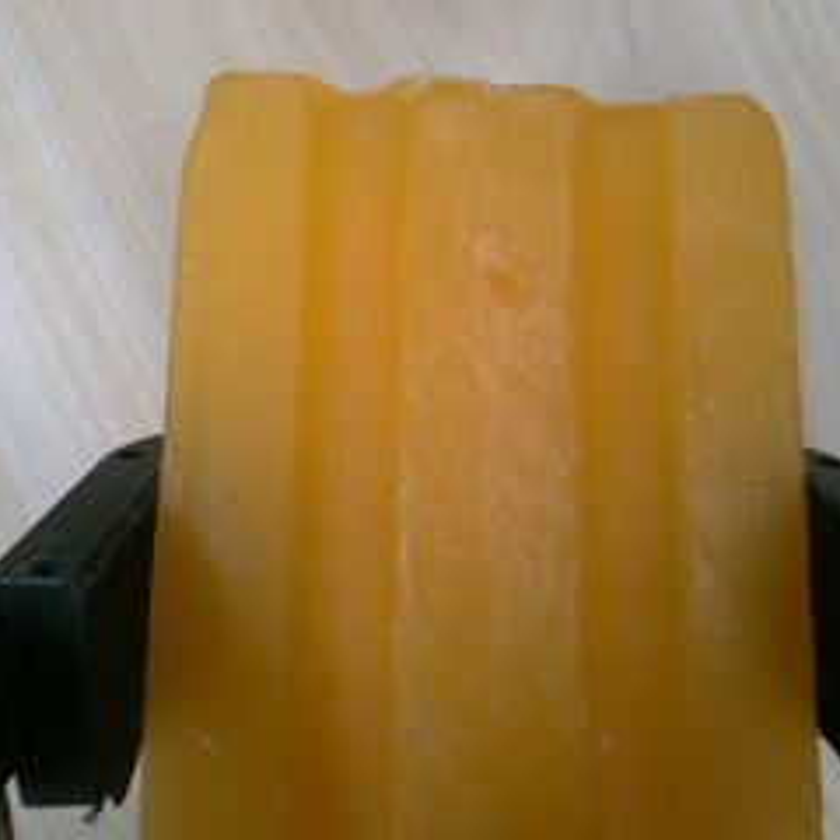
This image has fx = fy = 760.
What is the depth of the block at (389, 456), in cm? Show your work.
Physical size: about 6.4 cm
Edges: (166, 456), (799, 456)
Size in the image = 799 - 166 = 633 px
Distance = focal length * physical size / size in the image = 760 * 6.4 / 633 = 7.7 cm
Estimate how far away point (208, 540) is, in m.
0.075
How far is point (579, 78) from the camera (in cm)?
15.6
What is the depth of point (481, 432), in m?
0.075
